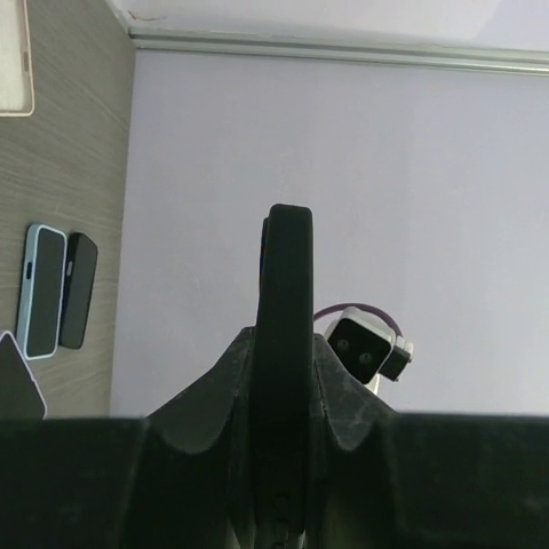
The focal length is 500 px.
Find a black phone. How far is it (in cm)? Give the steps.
Pixel: (82, 251)
Edges: (72, 348), (84, 234)
Size in the image = sqrt((84 - 72)^2 + (348 - 234)^2) = 115 px
Actual size: about 15.3 cm
Distance from the camera = focal length * actual size / size in the image = 500 * 15.3 / 115 = 66.5 cm
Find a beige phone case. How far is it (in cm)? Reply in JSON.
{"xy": [2, 39], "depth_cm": 46.8}
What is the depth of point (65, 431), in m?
0.03
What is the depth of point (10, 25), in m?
0.48
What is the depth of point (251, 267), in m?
0.88
